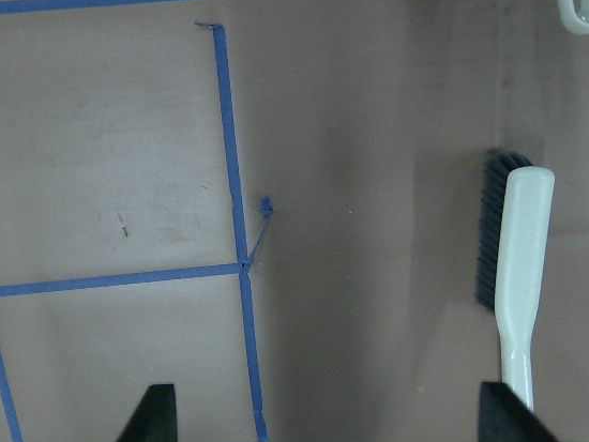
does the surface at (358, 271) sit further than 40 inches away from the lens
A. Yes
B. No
B

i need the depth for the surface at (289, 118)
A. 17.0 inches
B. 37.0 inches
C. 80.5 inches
A

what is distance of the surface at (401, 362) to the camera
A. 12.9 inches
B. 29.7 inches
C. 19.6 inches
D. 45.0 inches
C

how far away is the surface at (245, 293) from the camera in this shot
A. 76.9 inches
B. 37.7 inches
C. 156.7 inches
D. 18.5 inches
D

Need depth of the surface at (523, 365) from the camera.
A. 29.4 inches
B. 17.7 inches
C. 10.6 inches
B

